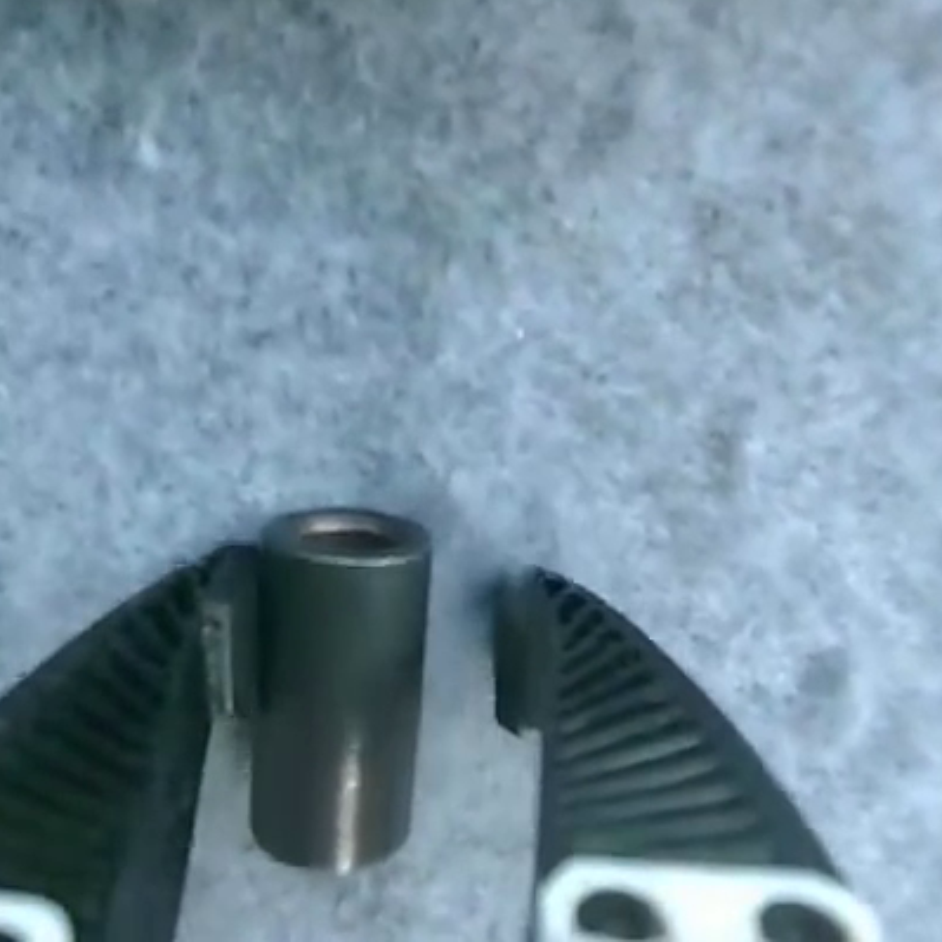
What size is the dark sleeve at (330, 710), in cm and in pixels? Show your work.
Real size ≈ 3.7 cm
Opposite edges: (315, 867), (350, 508)
Apparent size = sqrt((350 - 315)^2 + (867 - 508)^2) = 361 px
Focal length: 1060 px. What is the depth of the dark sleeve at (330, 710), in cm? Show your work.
Depth = focal length * real size / apparent size = 1060 * 3.7 / 361 = 10.9 cm
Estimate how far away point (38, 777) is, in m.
0.087
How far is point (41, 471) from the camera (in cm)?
11.6
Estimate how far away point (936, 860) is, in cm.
12.5
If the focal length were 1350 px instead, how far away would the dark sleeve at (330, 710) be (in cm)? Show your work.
Depth = focal length * real size / apparent size = 1350 * 3.7 / 361 = 13.8 cm
